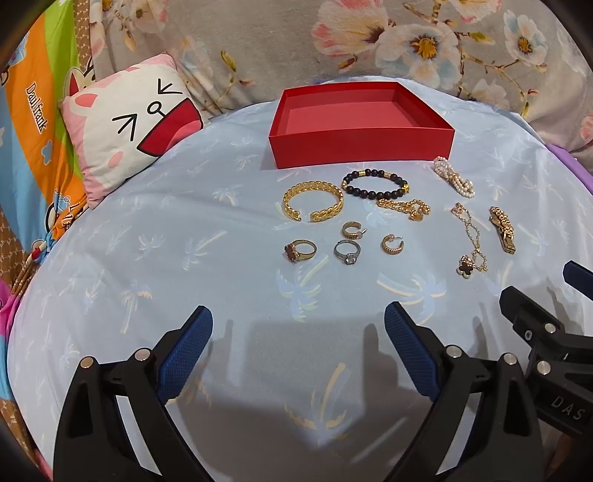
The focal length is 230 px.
What distance separates the blue palm-print sheet located at (148, 260) from the point at (241, 256)? That's roughly 10.9 centimetres.
Quick one: depth of the point at (241, 256)? Around 18.6 centimetres.
which of the point at (221, 353) and the point at (152, 274) does the camera see from farther away The point at (152, 274) is farther.
